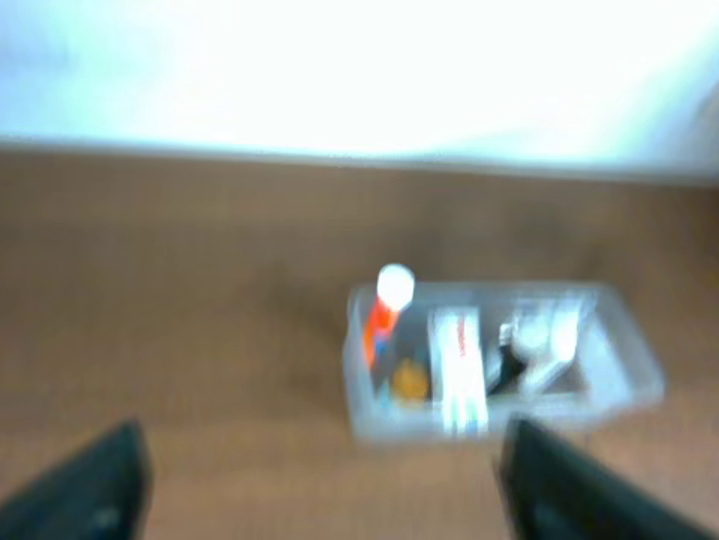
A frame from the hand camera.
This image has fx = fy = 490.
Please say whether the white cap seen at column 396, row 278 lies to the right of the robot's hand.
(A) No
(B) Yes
(B)
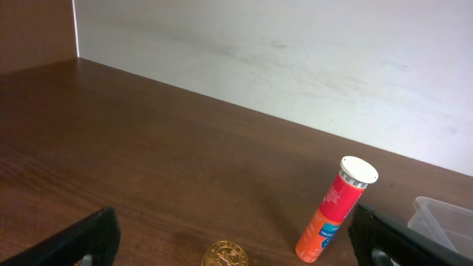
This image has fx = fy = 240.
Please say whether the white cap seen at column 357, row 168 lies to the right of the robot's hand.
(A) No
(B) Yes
(B)
